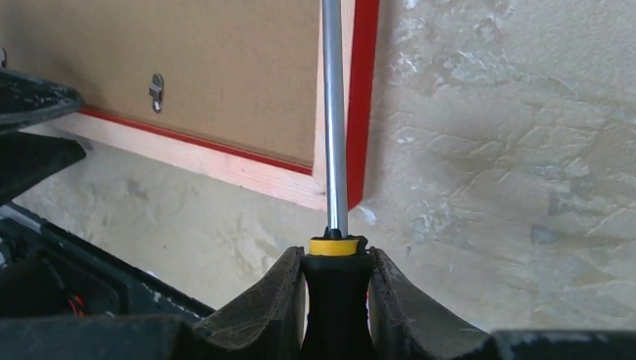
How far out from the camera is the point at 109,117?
0.275m

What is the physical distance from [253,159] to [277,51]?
5.3cm

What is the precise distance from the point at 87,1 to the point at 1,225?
1.017ft

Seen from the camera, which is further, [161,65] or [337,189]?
[161,65]

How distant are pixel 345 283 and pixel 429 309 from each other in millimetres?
32

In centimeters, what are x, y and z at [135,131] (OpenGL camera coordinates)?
(-10.6, 2.8, -25.6)

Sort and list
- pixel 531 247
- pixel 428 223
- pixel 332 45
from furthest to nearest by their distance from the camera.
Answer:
pixel 428 223 > pixel 531 247 > pixel 332 45

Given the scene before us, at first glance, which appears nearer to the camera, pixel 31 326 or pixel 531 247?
pixel 31 326

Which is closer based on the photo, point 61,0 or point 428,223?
point 428,223

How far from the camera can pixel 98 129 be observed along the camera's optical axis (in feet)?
0.926

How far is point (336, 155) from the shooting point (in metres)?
0.121

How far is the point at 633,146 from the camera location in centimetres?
13.5

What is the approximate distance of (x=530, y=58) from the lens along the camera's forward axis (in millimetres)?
145

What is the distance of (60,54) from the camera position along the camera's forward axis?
0.951 ft

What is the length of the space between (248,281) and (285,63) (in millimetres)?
141

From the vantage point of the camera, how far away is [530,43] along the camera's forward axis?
0.473 ft

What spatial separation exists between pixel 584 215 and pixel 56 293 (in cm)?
42.2

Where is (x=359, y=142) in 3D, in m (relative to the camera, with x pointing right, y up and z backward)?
(0.018, 0.017, -0.187)

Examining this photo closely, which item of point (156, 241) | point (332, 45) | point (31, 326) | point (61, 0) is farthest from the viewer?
point (156, 241)

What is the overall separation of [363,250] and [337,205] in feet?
0.049

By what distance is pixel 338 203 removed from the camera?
12.1 cm

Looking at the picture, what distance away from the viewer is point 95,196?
34.0 centimetres

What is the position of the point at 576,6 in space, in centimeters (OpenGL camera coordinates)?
(8.5, 5.7, -13.4)
